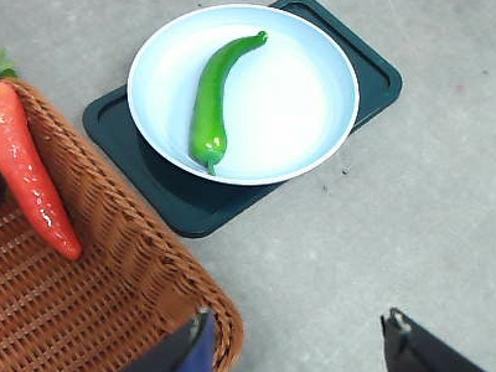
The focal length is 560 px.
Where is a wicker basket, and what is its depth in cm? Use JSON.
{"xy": [9, 329], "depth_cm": 38.8}
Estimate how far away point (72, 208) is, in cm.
42.8
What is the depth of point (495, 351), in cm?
43.0
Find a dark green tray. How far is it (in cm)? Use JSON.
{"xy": [194, 205], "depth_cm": 45.8}
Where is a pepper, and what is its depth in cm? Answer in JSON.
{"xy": [207, 130], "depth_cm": 45.8}
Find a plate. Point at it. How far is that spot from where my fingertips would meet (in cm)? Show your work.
Where the fingertips would meet: at (305, 350), depth ≈ 12.3 cm
Plate: at (293, 97), depth ≈ 52.2 cm
Forward = object depth - fingertip depth = 52.2 - 12.3 = 39.9 cm
Right of the fingertips ≈ -0.8 cm
Down from the fingertips ≈ -13.9 cm
Total distance = √(forward² + right² + down²) = √(39.9² + (-0.8)² + (-13.9)²) = 42.3 cm
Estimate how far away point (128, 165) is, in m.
0.470
